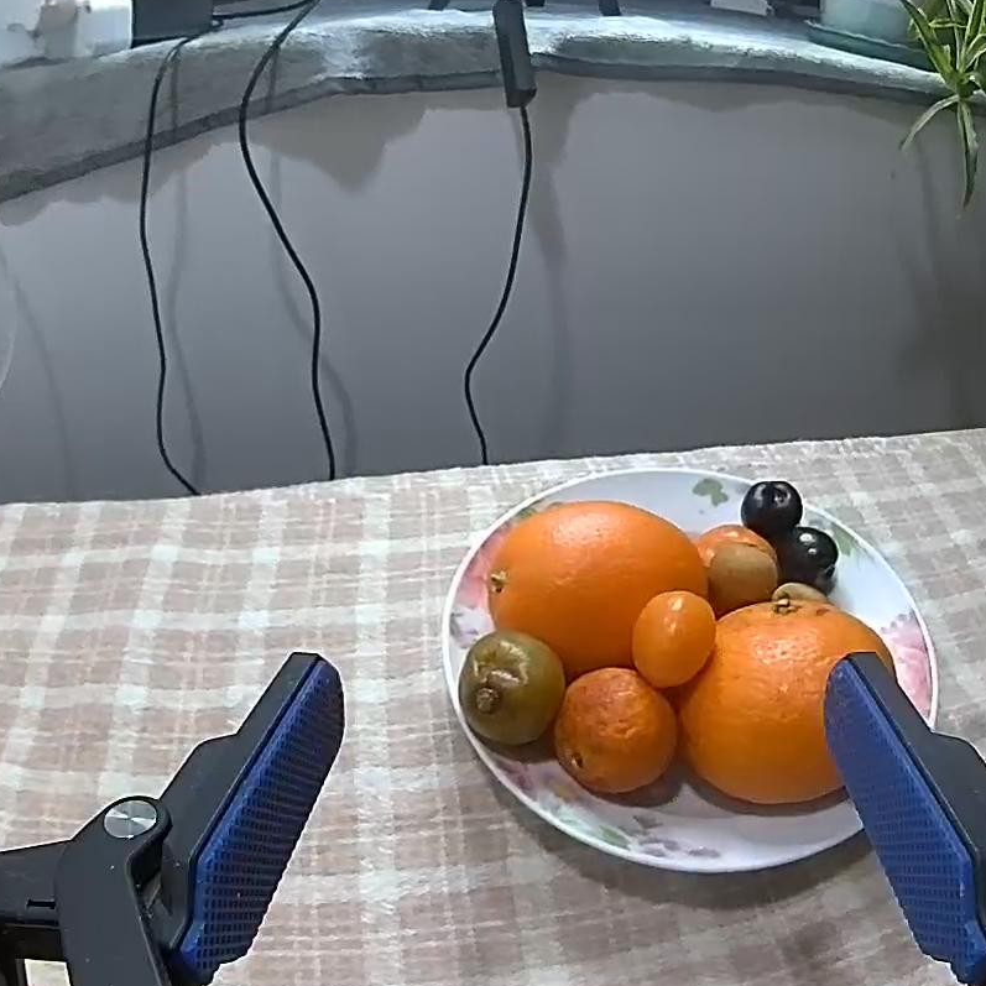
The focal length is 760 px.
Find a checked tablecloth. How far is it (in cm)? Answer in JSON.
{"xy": [43, 629], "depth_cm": 26.1}
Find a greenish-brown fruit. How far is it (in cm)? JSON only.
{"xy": [510, 687], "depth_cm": 20.8}
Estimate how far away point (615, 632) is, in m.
0.233
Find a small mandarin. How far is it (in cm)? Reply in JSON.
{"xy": [615, 730], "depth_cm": 20.7}
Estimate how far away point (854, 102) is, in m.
0.471
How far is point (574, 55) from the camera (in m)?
0.412
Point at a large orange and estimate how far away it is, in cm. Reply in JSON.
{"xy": [767, 703], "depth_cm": 20.4}
